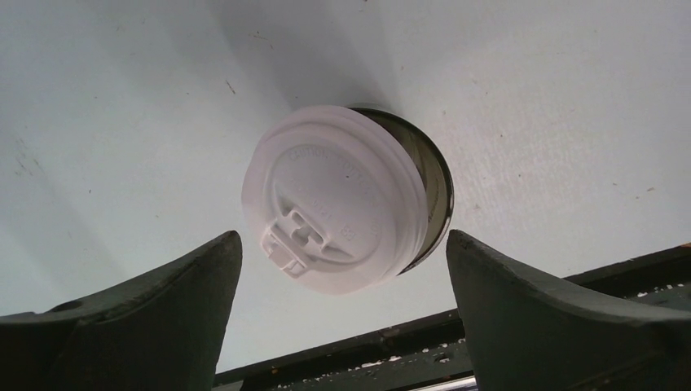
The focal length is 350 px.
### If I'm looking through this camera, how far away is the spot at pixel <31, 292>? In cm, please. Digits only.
33.2

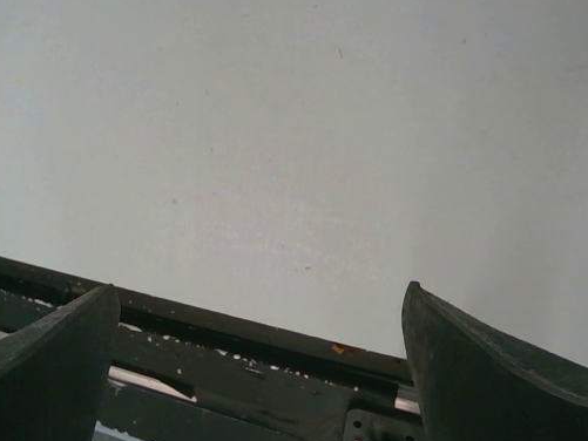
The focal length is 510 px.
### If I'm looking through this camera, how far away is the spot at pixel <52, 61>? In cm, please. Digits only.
40.0

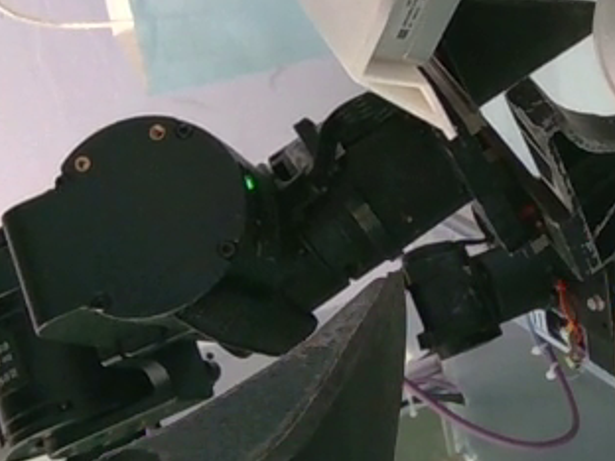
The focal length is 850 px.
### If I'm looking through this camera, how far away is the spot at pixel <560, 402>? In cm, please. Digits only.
77.6

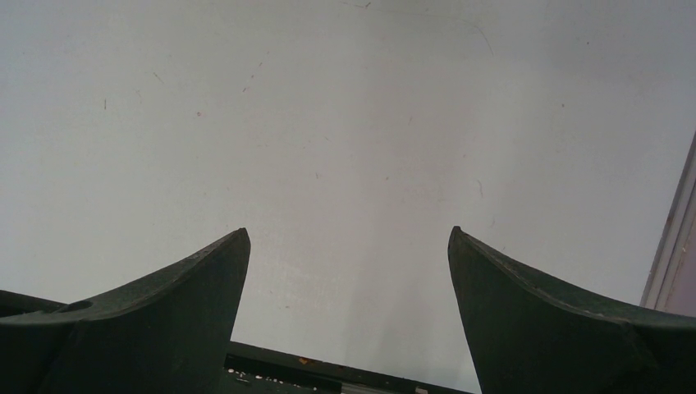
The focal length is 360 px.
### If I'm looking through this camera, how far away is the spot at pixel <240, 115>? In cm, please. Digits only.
38.2

